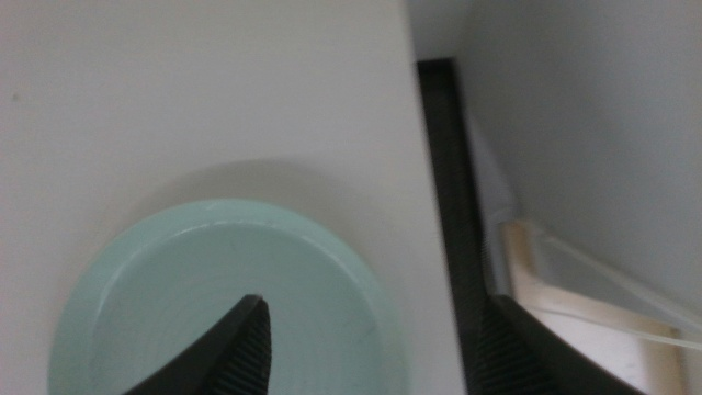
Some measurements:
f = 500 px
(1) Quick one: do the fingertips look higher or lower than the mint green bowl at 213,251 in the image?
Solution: Lower.
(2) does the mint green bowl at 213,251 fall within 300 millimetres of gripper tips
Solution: Yes.
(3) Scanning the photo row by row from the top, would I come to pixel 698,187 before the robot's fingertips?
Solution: Yes.
